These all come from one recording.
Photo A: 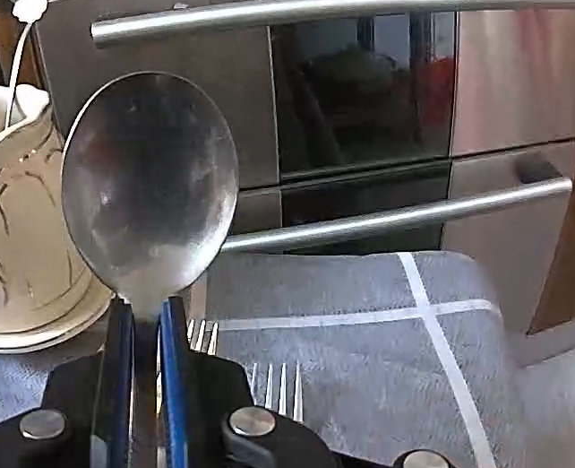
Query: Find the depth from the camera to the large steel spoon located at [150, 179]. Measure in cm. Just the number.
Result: 12.1
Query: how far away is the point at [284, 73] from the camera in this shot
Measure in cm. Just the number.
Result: 48.3
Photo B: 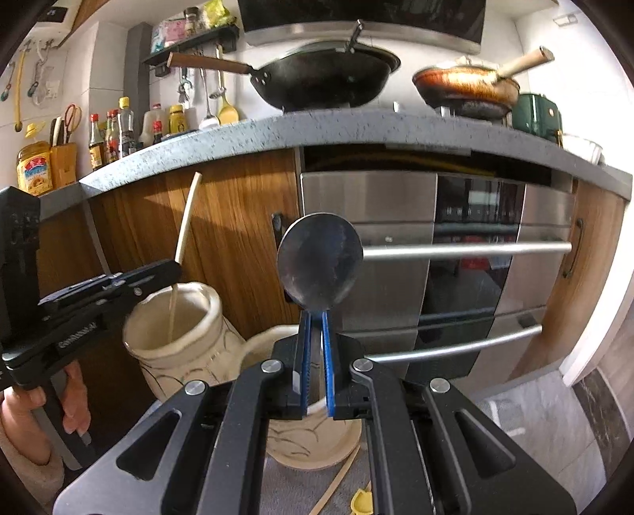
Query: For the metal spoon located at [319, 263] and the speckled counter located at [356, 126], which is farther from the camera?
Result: speckled counter
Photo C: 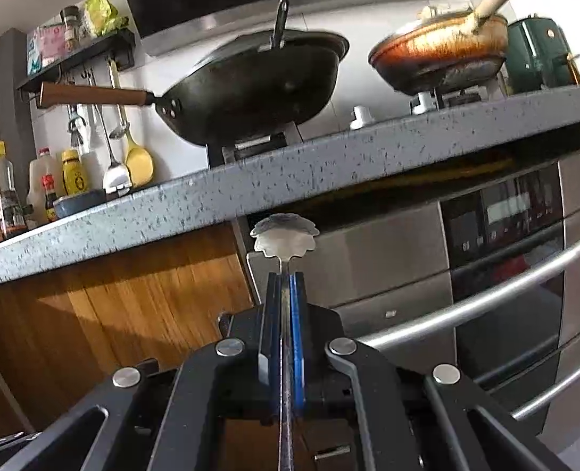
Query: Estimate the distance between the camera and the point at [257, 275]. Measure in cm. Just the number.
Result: 31.4
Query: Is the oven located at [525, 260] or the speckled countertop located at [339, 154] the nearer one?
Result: speckled countertop
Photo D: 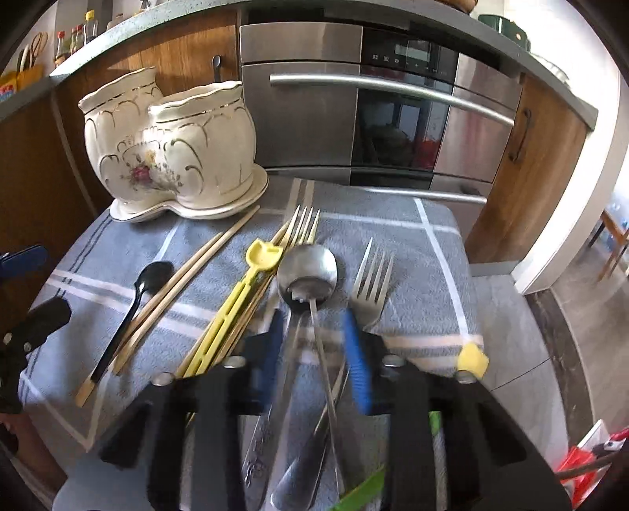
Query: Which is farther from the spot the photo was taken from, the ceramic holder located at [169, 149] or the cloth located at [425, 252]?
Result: cloth
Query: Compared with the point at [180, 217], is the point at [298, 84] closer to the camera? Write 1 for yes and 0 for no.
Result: 0
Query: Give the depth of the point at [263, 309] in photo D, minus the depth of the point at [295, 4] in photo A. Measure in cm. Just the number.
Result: -25.5
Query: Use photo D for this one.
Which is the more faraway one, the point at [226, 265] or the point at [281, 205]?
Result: point at [281, 205]
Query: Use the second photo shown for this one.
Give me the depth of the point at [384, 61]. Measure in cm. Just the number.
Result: 38.8
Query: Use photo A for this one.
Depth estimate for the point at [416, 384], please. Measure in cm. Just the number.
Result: 23.9
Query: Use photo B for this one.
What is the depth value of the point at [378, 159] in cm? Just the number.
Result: 38.8
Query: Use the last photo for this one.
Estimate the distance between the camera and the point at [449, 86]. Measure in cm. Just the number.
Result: 31.9
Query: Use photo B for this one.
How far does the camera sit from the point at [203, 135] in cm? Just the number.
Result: 27.4
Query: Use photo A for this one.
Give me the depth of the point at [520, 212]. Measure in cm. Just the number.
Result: 63.4
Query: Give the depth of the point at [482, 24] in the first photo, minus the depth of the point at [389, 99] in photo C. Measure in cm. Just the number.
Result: -32.3
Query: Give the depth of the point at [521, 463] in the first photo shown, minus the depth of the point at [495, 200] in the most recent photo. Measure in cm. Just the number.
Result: -31.6
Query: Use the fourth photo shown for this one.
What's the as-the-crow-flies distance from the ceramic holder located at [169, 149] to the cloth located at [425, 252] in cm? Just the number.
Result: 21.7
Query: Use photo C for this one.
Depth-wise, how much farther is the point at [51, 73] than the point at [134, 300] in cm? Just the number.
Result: 35.8
